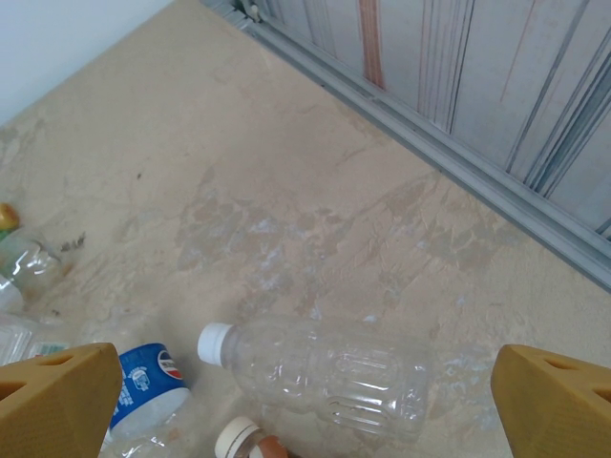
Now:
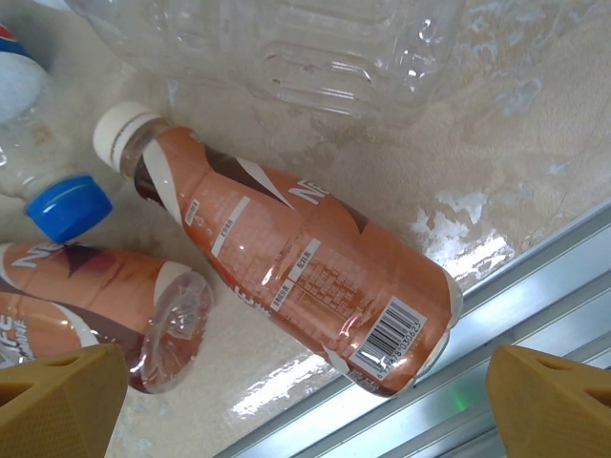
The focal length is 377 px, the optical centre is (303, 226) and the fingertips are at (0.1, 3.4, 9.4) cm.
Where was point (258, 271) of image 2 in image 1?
out of view
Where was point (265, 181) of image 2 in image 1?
out of view
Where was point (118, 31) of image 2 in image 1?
[251, 383]
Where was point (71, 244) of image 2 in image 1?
out of view
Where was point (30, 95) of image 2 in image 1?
[174, 408]
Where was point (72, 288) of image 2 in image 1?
out of view
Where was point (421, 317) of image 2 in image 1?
out of view
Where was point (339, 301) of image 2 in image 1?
out of view
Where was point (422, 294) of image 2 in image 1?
out of view
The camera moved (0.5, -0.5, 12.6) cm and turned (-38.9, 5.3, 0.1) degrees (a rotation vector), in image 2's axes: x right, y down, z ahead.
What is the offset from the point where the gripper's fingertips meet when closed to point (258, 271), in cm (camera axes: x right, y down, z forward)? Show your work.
Same point in image 1: out of view, so can't triangulate
Depth by eye ~ 13.4 cm
Right of the camera = (x - centre x) * depth / focal length = (258 - 303) * 13.4 / 377 = -1.6 cm
Down from the camera = (y - centre y) * depth / focal length = (271 - 226) * 13.4 / 377 = 1.6 cm
Offset = (right, down, depth) - fingertips = (-1.6, 1.6, 13.4) - (0.1, 3.4, 9.4) = (-1.7, -1.8, 4.0) cm
Would the fingertips close on that exact spot? no
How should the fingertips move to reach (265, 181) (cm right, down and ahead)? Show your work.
Same point in image 1: out of view, so can't triangulate
Depth by eye ~ 14.6 cm
Right of the camera = (x - centre x) * depth / focal length = (265 - 303) * 14.6 / 377 = -1.5 cm
Down from the camera = (y - centre y) * depth / focal length = (181 - 226) * 14.6 / 377 = -1.7 cm
Offset = (right, down, depth) - fingertips = (-1.5, -1.7, 14.6) - (0.1, 3.4, 9.4) = (-1.6, -5.1, 5.2) cm
Would the fingertips close on that exact spot? no
